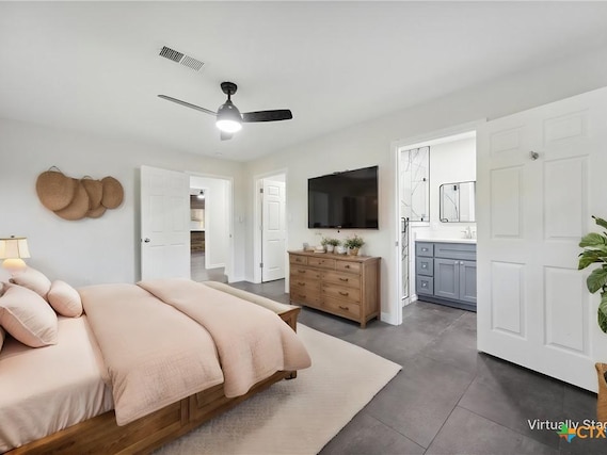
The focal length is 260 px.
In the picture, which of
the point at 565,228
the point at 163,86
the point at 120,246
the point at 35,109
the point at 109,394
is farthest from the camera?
the point at 120,246

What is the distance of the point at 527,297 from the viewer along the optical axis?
214cm

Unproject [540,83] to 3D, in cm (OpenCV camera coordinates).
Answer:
(199, -121, 219)

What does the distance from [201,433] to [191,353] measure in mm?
590

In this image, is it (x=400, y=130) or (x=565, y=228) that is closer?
(x=565, y=228)

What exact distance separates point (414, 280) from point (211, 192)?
584 cm

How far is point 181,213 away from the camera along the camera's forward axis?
458cm

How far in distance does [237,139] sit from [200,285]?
242 centimetres

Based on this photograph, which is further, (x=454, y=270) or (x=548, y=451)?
(x=454, y=270)

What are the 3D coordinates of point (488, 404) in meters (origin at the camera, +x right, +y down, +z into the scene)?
(1.25, 1.19, 1.76)

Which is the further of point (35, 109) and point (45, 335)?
point (35, 109)

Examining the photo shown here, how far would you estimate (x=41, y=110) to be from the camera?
10.0 feet

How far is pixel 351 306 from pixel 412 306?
124 centimetres

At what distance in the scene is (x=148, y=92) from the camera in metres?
2.64

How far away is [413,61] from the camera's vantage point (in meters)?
2.13

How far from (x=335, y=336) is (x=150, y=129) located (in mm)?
3613

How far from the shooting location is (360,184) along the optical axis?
343cm

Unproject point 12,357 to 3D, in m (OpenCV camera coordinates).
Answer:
(-1.41, 0.63, 1.30)

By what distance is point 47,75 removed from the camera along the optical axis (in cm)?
234

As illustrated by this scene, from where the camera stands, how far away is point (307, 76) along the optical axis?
234 cm

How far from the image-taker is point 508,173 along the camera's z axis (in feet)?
7.34

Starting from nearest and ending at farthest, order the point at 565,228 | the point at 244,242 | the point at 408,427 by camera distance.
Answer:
the point at 408,427
the point at 565,228
the point at 244,242

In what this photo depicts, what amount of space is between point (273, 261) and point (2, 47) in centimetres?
445
